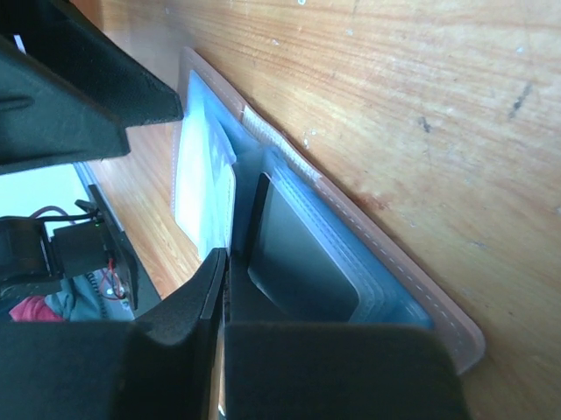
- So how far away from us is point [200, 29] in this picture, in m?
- The distance from the camera to point [200, 29] is 0.16 metres.
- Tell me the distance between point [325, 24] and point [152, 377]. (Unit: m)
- The Euclidean distance from point [325, 24] to point [152, 377] measures 0.09 metres.
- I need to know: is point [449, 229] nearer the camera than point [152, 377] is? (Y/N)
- N
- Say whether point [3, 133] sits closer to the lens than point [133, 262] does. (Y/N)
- Y
